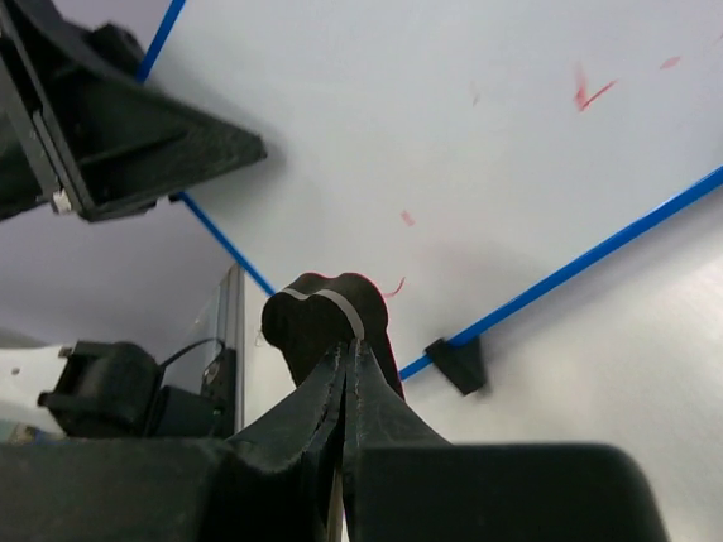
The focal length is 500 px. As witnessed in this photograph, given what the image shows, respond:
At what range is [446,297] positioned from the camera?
0.827 feet

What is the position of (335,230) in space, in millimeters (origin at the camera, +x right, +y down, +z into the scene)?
(-13, -20, 255)

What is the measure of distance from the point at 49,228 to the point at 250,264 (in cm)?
54.1

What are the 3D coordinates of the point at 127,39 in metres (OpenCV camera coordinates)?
(-0.121, -0.120, 0.261)

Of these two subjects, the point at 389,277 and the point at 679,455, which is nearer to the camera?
the point at 679,455

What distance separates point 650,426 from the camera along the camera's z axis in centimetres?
16.9

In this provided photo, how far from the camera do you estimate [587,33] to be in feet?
0.636

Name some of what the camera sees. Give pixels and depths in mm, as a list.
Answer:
- small black-and-red eraser (322, 311): 147 mm

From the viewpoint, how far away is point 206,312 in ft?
2.503

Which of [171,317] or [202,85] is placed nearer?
[202,85]

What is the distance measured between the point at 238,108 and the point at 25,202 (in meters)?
0.126

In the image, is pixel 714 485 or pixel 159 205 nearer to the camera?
pixel 714 485

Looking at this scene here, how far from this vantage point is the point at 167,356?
0.852 m

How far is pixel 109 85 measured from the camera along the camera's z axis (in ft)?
0.726

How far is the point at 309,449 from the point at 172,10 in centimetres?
23.3

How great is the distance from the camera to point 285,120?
240 millimetres

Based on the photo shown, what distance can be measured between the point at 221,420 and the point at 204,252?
0.333m

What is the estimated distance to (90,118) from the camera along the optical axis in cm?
22.4
